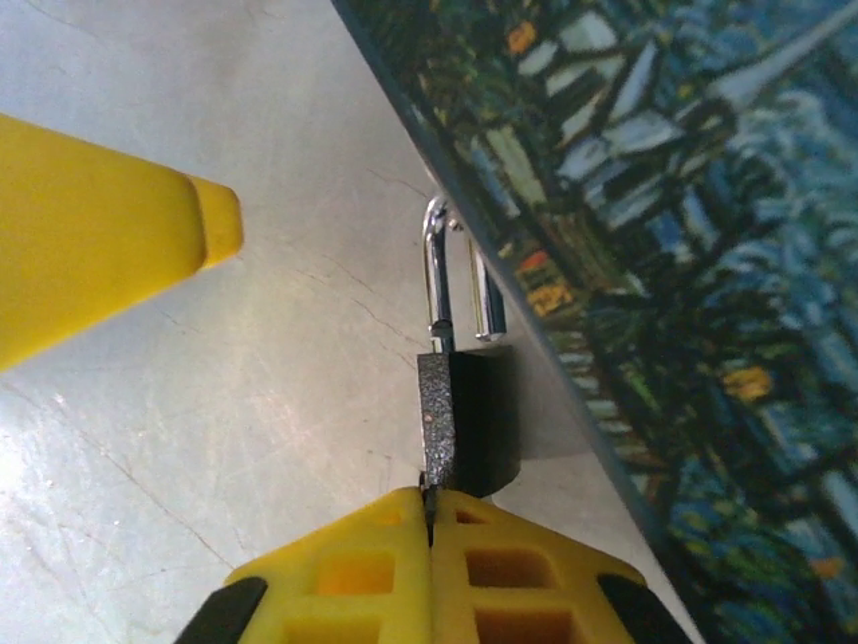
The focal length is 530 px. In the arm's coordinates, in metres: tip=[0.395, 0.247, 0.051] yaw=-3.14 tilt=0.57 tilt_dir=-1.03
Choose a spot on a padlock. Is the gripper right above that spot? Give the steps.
Padlock: at (459, 417)
Going straight down, the gripper lands at: (476, 472)
Error right in the image: about 0.003 m
Error up in the image: about 0.017 m
Image right, in the arm's axes = (cos(yaw), sin(yaw)) = (cos(-3.14), sin(-3.14)) = (-1.000, -0.002)
Image up, in the arm's axes = (-sin(yaw), cos(yaw)) = (0.002, -1.000)
Move = error right * image right + error up * image up = 0.003 * (-1.000, -0.002) + 0.017 * (0.002, -1.000) = (-0.003, -0.017) m
New position = tip + move = (0.395, 0.247) + (-0.003, -0.017) = (0.392, 0.230) m
Length of the move = sqrt((-0.003)^2 + (-0.017)^2) = 0.017 m
Lined up (within 0.02 m)? 0.017 < 0.02, so yes
